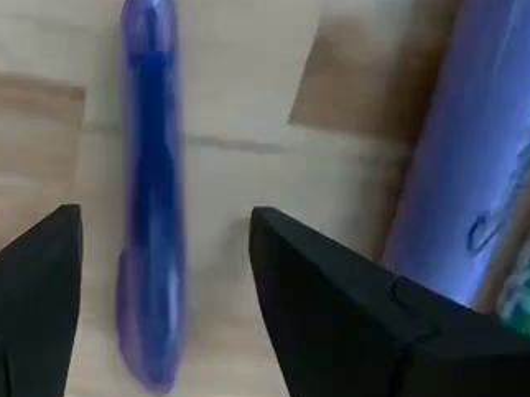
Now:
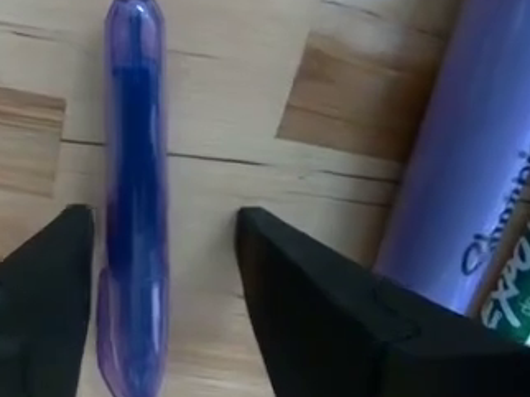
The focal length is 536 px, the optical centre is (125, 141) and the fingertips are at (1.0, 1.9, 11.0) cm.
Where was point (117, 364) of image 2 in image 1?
[136, 341]
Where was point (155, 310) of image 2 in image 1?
[172, 296]
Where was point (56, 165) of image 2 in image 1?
[77, 152]
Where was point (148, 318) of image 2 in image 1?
[165, 304]
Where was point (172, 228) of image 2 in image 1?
[188, 213]
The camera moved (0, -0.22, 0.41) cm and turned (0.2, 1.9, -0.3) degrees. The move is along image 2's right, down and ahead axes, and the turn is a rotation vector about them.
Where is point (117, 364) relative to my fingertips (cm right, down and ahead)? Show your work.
Match in image 1: (136, 341)
Lens distortion: small, but there's too little parallax to triangulate reliably
Depth ≈ 10.3 cm
Right of the camera = (x − centre x) × depth / focal length = (117 − 125) × 10.3 / 536 = -0.2 cm
Down from the camera = (y − centre y) × depth / focal length = (364 − 141) × 10.3 / 536 = 4.3 cm
From the fingertips = (right, down, depth) − fingertips = (-0.2, 4.3, 10.3) − (1.0, 1.9, 11.0) = (-1.2, 2.4, -0.7) cm
Between the fingers? no
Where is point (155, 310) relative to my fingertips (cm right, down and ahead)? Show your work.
Match in image 1: (172, 296)
Lens distortion: small, but there's too little parallax to triangulate reliably
Depth ≈ 9.8 cm
Right of the camera = (x − centre x) × depth / focal length = (155 − 125) × 9.8 / 536 = 0.5 cm
Down from the camera = (y − centre y) × depth / focal length = (310 − 141) × 9.8 / 536 = 3.1 cm
From the fingertips = (right, down, depth) − fingertips = (0.5, 3.1, 9.8) − (1.0, 1.9, 11.0) = (-0.5, 1.2, -1.2) cm
Between the fingers? yes
